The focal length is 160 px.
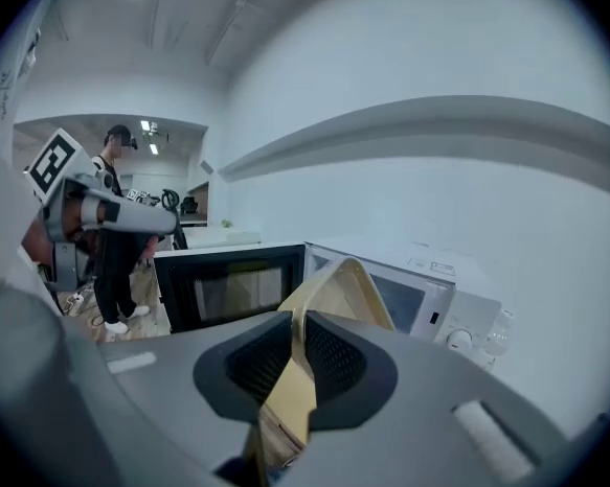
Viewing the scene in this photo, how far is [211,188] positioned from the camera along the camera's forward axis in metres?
2.122

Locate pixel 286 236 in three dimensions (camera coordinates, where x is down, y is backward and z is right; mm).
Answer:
(-51, -1166, -140)

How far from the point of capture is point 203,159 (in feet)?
6.280

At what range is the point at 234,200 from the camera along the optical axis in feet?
6.249

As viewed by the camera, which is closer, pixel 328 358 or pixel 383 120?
pixel 328 358

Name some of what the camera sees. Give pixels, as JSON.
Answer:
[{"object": "person", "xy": [118, 235]}, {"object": "container", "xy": [338, 283]}]

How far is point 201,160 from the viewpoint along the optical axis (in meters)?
2.005

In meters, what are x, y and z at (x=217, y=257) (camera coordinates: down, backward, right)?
(0.030, -0.302, -0.182)

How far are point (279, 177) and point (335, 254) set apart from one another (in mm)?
993

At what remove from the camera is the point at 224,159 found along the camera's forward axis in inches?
67.52

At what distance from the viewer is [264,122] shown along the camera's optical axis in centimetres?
100.5

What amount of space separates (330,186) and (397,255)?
1.975ft

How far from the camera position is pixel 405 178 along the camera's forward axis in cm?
55.7

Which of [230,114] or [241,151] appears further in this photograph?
[230,114]

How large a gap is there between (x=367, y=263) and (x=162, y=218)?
0.348 m

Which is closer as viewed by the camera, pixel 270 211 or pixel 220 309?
pixel 220 309

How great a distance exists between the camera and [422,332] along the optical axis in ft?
0.761

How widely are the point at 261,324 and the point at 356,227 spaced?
0.735 meters
